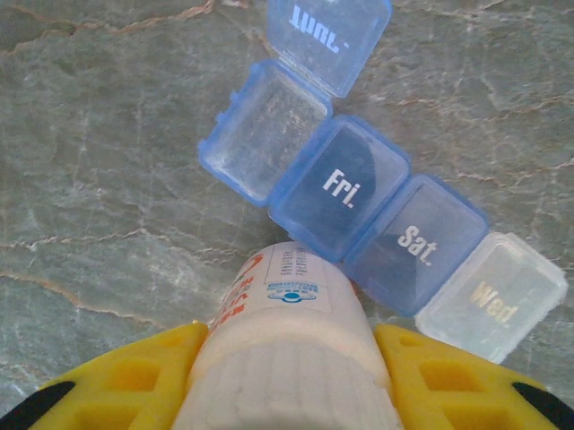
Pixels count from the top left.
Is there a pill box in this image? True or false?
true
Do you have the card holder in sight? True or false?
false
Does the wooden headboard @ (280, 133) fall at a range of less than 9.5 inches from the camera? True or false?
no wooden headboard in this image
